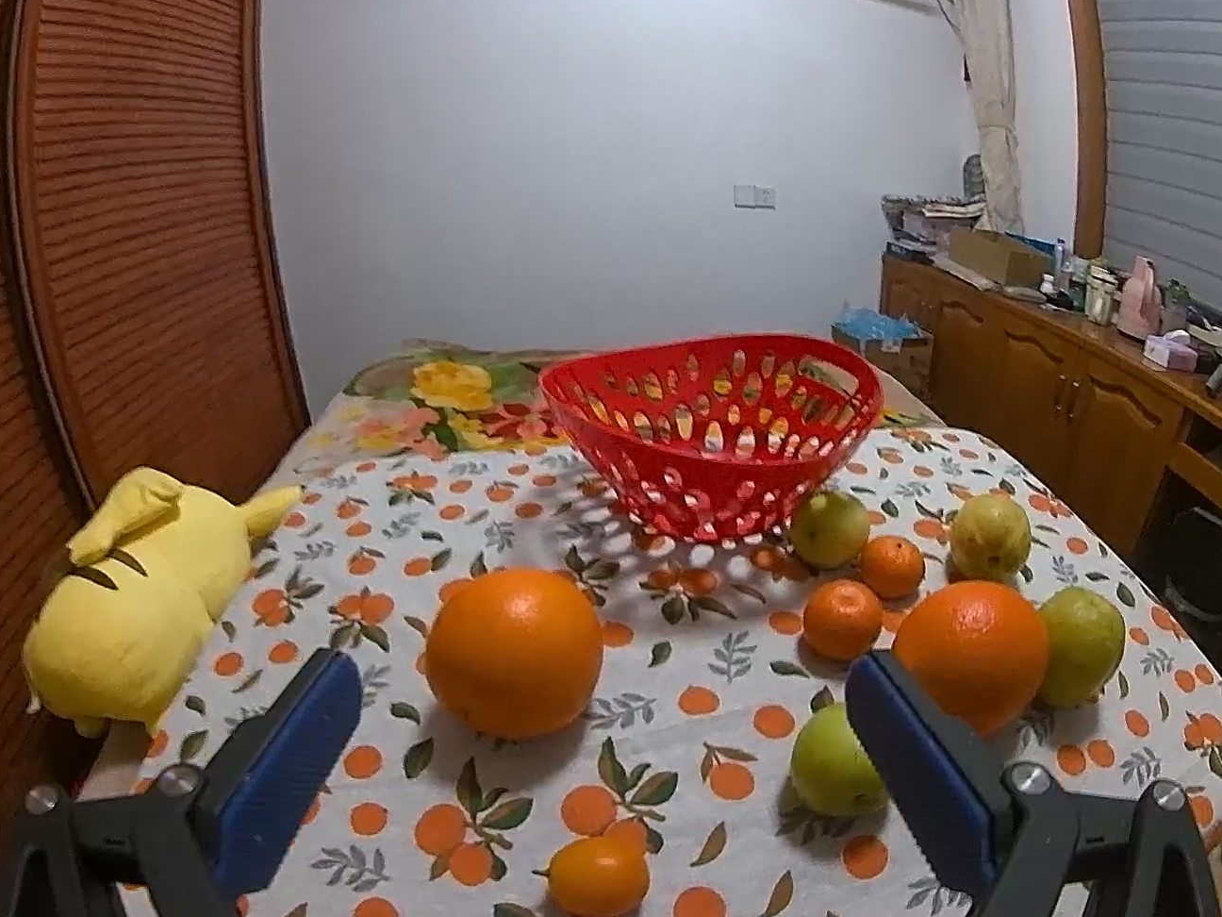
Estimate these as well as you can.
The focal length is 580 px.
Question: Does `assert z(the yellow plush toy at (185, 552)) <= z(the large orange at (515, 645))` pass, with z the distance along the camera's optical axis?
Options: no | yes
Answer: no

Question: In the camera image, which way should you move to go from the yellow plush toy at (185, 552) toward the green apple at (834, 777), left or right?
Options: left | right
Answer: right

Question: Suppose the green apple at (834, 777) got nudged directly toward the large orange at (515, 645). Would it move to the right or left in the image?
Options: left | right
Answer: left

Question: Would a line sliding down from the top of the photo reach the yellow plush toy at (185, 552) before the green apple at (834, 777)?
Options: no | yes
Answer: yes

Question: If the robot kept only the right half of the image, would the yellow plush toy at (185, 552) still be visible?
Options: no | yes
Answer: no

